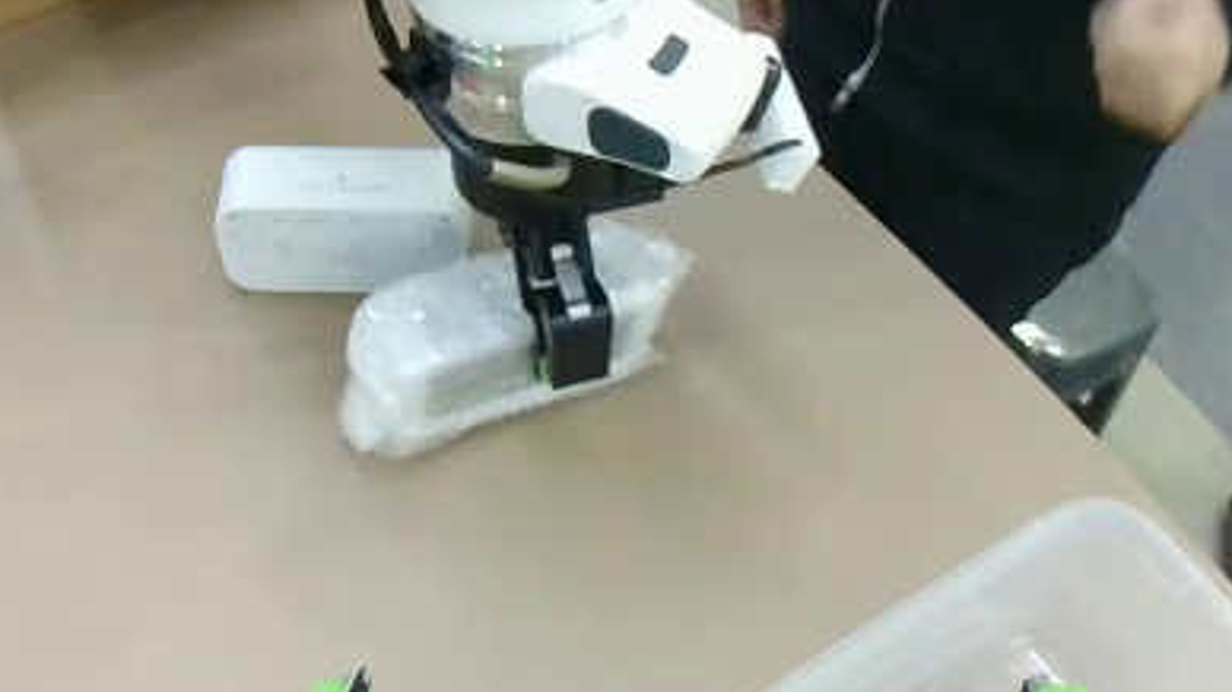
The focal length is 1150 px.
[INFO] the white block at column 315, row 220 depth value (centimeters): 57.7
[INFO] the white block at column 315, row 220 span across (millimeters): 77
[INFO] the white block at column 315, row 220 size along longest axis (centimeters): 13.3
